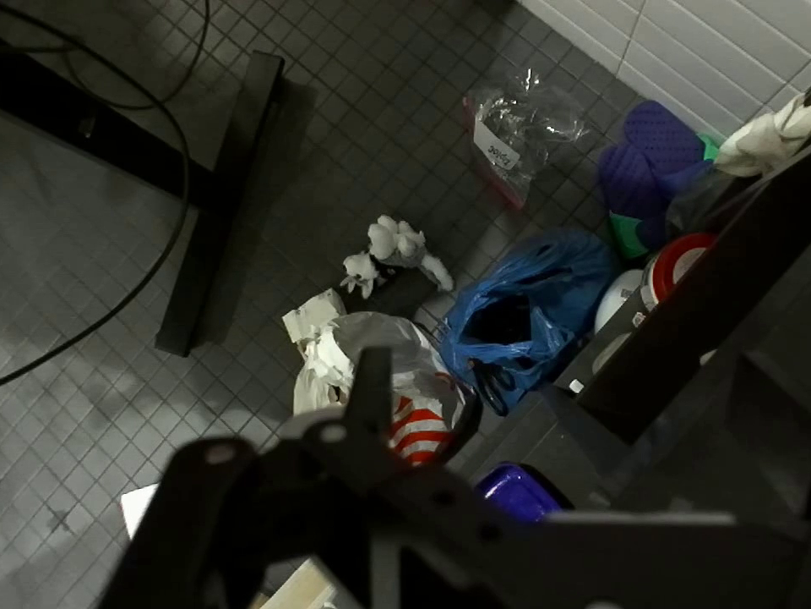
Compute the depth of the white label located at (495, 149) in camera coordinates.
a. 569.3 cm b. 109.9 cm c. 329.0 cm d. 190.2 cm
b. 109.9 cm
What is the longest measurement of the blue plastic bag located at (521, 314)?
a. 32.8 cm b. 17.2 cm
a. 32.8 cm
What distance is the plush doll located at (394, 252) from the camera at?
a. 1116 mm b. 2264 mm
a. 1116 mm
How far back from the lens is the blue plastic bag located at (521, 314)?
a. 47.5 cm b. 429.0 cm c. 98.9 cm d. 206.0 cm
c. 98.9 cm
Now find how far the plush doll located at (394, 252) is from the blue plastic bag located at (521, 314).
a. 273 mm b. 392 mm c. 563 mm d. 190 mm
a. 273 mm
